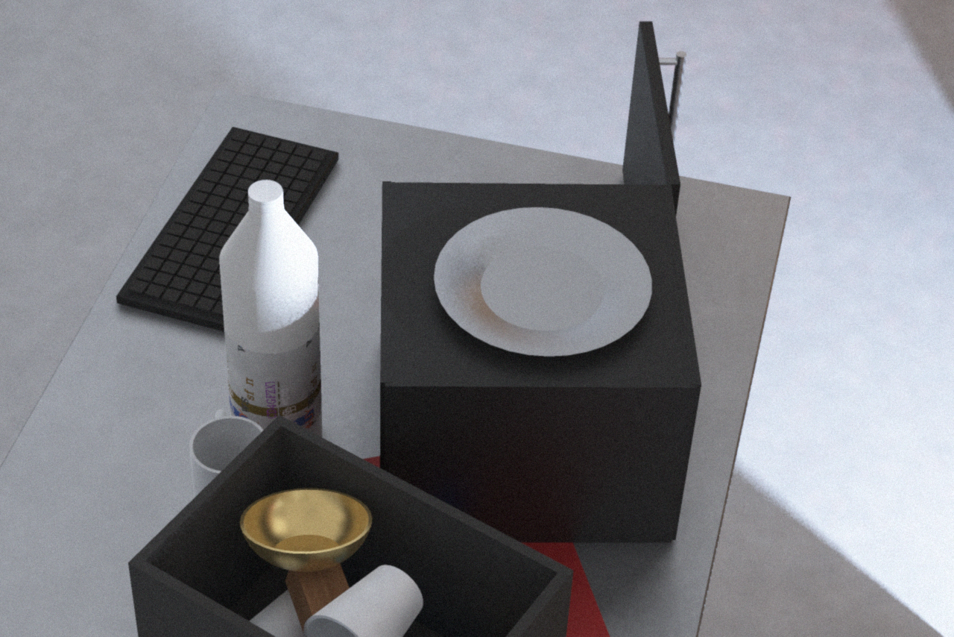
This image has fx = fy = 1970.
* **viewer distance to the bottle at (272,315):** 1.76 m
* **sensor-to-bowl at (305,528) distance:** 1.69 m
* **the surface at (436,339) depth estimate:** 1.73 m
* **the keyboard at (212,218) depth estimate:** 2.13 m
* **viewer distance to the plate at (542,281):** 1.79 m
